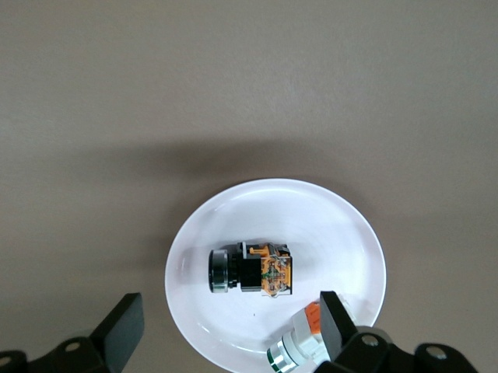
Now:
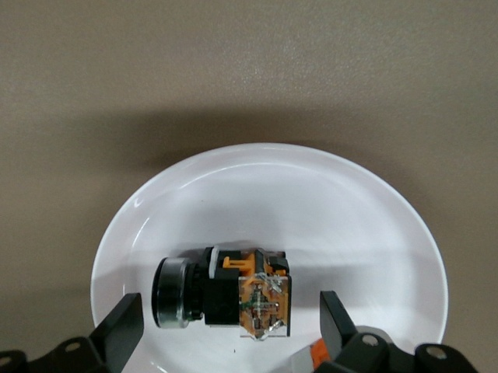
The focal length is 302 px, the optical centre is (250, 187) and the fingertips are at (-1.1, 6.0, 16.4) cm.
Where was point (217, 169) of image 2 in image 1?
[243, 194]
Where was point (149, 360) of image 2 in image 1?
[198, 322]
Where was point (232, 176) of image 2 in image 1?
[253, 198]
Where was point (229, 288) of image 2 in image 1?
[255, 264]
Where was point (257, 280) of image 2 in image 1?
[271, 259]
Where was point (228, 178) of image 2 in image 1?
[250, 199]
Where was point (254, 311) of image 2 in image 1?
[270, 279]
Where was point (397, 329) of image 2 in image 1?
[359, 293]
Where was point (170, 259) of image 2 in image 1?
[216, 250]
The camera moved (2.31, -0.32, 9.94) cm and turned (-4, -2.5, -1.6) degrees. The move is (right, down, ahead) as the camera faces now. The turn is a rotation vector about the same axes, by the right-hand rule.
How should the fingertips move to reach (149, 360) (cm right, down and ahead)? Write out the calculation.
Match in image 1: (198, 322)
Lens distortion: small
Corrected for the turn = (198, 322) rotated by (4, 2.5, 1.6) degrees = (209, 295)
Shift in y = 295 - 360 = -65 px
Pixels from centre = 295 - 187 = 108 px
Depth = (focal length * move down - pixels from centre * move ahead) / shift = (302 * (-0.32) - 108 * 9.94) / (-65) = (-96.64 - 1073.52) / (-65) = -1170.16 / (-65) = 18.0 cm
Right of the camera = (x - centre x) * depth / focal length = (149 - 250) * 18.0 / 302 = -6.0 cm
Down from the camera = (y - centre y) * depth / focal length = (360 - 187) * 18.0 / 302 = 10.3 cm
Offset = (right, down, depth) - fingertips = (-6.0, 10.3, 18.0) - (-1.1, 6.0, 16.4) = (-4.9, 4.3, 1.6) cm
Would the fingertips close on that exact spot? no
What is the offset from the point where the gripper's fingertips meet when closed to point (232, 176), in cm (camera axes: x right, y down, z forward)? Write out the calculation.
Match in image 1: (253, 198)
Lens distortion: small
Corrected for the turn = (253, 198) rotated by (4, 2.5, 1.6) degrees = (266, 177)
Shift in x = 266 - 232 = 34 px
Pixels from centre = 266 - 250 = 16 px
Depth = (focal length * move right - pixels from centre * move ahead) / shift = (302 * 2.31 - 16 * 9.94) / 34 = (697.62 - 159.04) / 34 = 538.58 / 34 = 15.8 cm
Right of the camera = (x - centre x) * depth / focal length = (232 - 250) * 15.8 / 302 = -0.9 cm
Down from the camera = (y - centre y) * depth / focal length = (176 - 187) * 15.8 / 302 = -0.6 cm
Offset = (right, down, depth) - fingertips = (-0.9, -0.6, 15.8) - (-1.1, 6.0, 16.4) = (0.2, -6.6, -0.6) cm
Would the fingertips close on that exact spot? no
